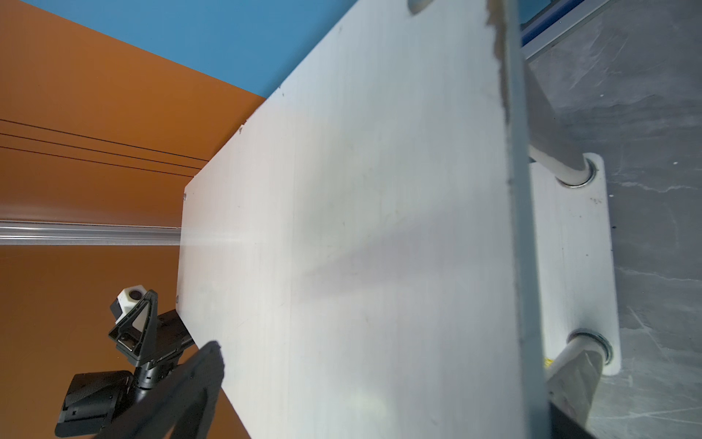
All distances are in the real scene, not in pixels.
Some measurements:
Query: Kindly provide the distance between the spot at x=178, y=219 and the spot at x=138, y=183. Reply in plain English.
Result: Roughly 21.1 cm in a straight line.
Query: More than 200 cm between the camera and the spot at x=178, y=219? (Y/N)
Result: N.
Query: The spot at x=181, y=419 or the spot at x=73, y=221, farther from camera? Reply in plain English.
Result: I'd go with the spot at x=73, y=221.
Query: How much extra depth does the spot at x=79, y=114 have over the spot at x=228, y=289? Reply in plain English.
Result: The gap is 14.8 cm.
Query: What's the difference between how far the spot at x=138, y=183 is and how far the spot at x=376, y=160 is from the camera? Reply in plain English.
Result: 43.8 cm.
